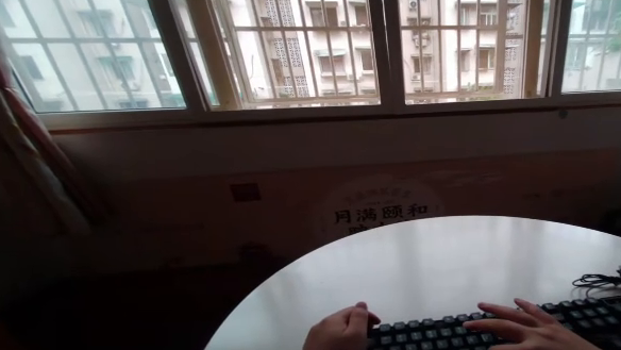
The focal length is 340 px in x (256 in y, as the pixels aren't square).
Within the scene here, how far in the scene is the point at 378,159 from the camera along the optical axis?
4.771 feet

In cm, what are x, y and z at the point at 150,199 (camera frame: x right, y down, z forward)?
(-57.5, 13.0, 154.6)

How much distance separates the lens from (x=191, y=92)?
146.9cm

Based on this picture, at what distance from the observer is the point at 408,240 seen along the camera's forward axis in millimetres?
1909

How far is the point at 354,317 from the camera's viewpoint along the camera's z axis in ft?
1.35

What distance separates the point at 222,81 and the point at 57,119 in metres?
0.58

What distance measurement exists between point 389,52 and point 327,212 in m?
0.91

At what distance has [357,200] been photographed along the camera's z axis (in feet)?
4.97

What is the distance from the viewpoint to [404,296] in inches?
70.59

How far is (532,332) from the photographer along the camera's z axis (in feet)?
0.93

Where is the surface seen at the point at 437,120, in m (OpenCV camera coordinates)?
(0.537, -0.316, 1.389)

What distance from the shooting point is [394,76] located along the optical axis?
4.361ft

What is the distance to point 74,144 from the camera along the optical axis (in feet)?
4.93

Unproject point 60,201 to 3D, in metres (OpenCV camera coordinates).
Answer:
(-0.816, 0.130, 1.491)
